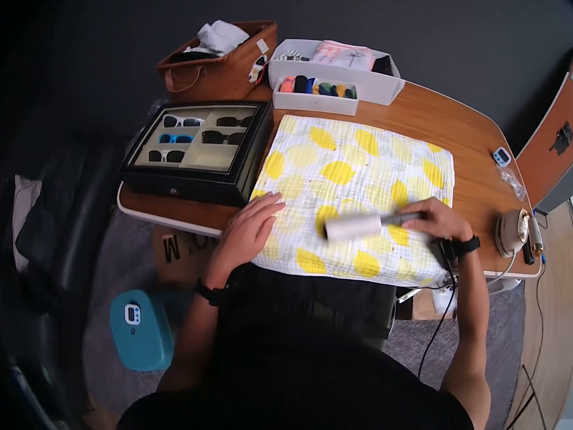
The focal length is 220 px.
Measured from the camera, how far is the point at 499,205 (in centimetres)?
41.6

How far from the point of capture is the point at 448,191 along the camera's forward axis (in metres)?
0.424

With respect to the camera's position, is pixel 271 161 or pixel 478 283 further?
pixel 271 161

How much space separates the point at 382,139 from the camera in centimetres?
47.5

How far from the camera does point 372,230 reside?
37.0 cm

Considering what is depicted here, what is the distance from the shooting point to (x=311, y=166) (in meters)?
0.466

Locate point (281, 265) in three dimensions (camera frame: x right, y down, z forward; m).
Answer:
(-0.011, 0.097, 0.419)

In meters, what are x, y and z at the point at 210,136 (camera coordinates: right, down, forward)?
(-0.188, -0.189, 0.488)

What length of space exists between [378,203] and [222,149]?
37.2cm

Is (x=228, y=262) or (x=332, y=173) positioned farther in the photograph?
(x=332, y=173)

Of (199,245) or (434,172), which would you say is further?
(199,245)

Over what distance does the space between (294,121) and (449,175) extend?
16.19 inches

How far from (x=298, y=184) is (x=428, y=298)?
2.683 ft

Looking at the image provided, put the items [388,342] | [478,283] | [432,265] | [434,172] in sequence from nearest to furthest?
1. [478,283]
2. [432,265]
3. [434,172]
4. [388,342]

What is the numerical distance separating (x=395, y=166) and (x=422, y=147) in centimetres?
10.9

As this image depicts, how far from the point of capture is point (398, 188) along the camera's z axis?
44.3 cm

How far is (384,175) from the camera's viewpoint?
45.4 centimetres

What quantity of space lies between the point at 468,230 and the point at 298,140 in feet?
1.338

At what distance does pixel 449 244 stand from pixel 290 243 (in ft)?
1.043

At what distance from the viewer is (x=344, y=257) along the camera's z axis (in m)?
0.387

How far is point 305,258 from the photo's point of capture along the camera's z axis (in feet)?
1.320

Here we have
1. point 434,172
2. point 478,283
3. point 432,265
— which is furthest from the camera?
point 434,172

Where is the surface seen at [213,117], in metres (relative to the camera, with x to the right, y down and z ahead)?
(-0.199, -0.254, 0.521)
